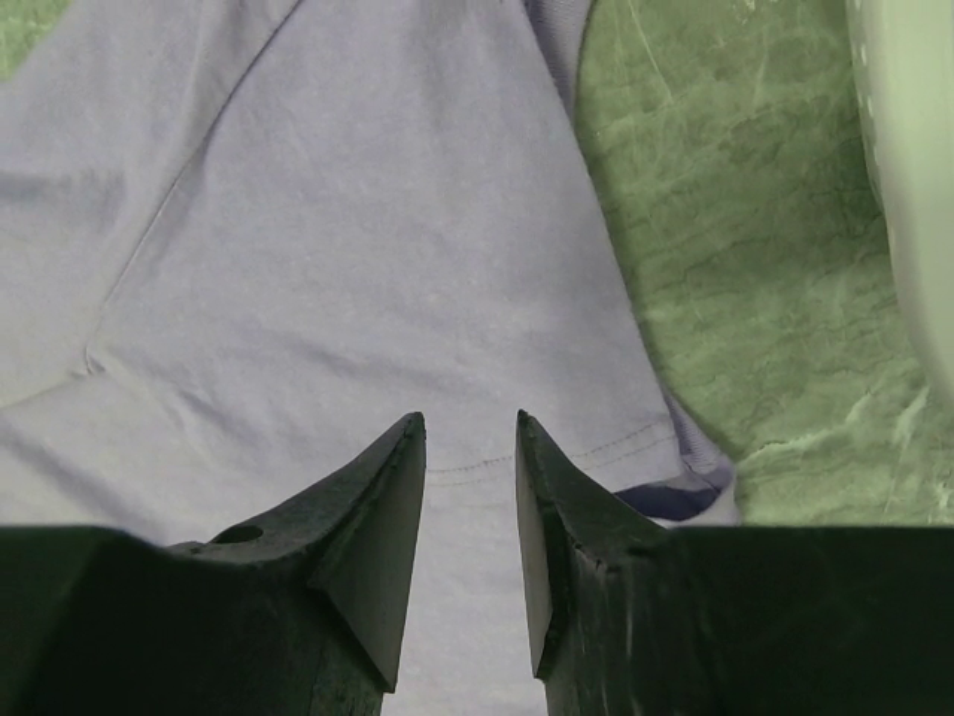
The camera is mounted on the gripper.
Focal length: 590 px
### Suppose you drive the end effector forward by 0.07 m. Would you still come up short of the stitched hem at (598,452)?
no

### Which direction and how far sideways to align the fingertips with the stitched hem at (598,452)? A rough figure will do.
right 4 cm

